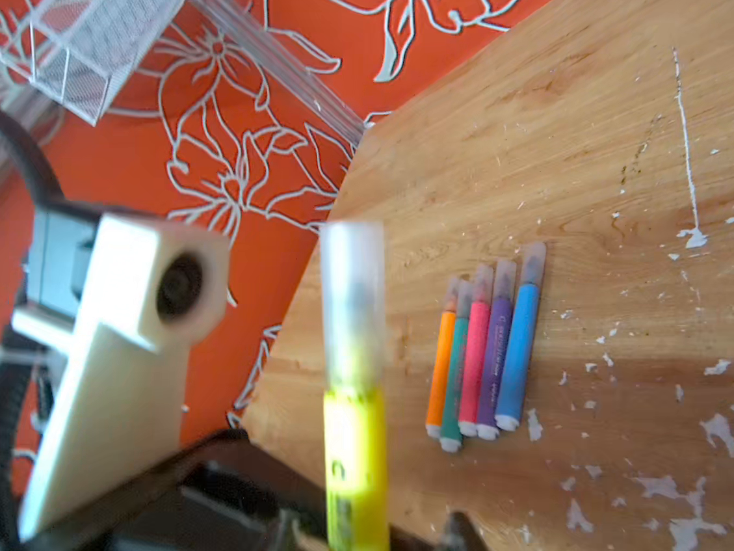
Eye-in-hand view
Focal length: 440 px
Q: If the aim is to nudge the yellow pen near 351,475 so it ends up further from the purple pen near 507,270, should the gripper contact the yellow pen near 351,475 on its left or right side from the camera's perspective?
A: Right.
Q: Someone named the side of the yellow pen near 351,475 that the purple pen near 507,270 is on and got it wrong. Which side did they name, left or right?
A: Left.
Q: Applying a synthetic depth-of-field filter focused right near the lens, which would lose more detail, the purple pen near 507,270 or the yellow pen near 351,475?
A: The purple pen.
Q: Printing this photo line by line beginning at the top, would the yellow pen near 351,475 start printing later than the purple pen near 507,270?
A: Yes.
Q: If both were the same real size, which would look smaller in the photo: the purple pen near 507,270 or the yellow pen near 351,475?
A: The purple pen.
